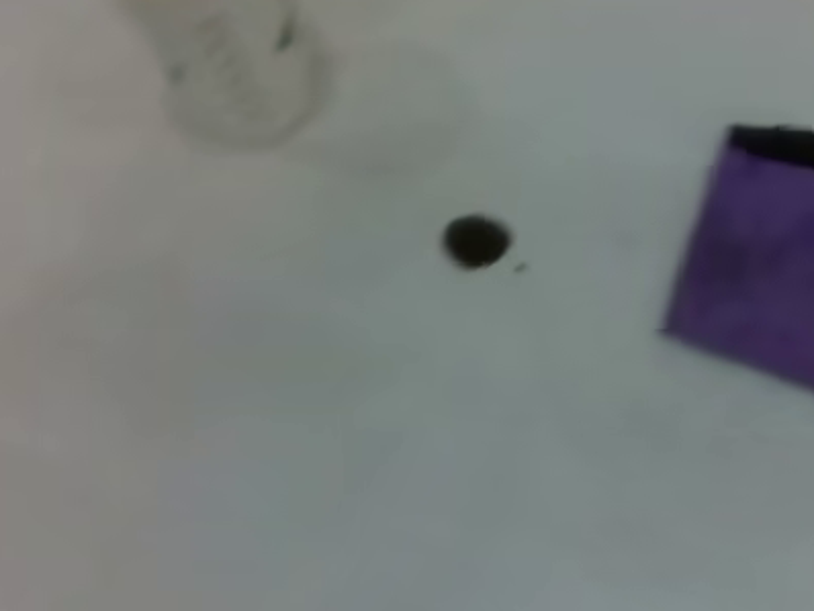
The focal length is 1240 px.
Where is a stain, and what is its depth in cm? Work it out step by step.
Position in the image: (475, 242)
Edges: (442, 242), (512, 242)
Apparent size = 512 - 442 = 70 px
True size ≈ 3.3 cm
Distance = focal length * true size / apparent size = 1240 * 3.3 / 70 = 58.5 cm
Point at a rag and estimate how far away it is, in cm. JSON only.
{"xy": [812, 287], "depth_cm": 55.8}
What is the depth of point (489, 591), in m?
0.518
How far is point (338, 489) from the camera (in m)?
0.544
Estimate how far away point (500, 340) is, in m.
0.570
